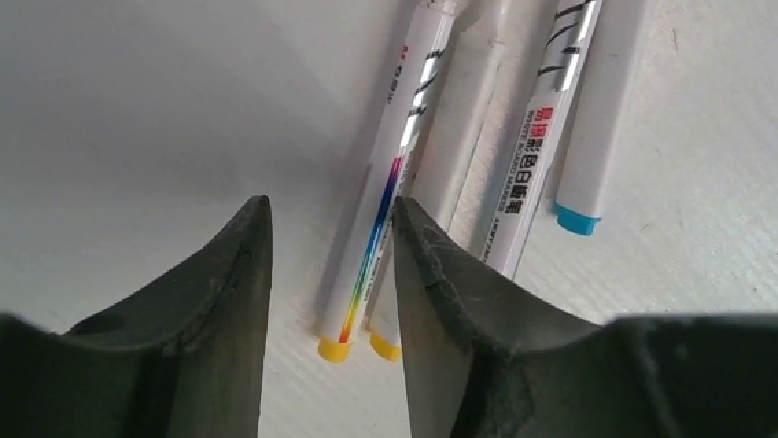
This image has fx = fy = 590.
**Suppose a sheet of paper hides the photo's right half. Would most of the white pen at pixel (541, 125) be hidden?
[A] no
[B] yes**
B

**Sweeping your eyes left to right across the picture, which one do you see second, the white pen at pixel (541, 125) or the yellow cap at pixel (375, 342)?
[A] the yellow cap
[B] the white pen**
B

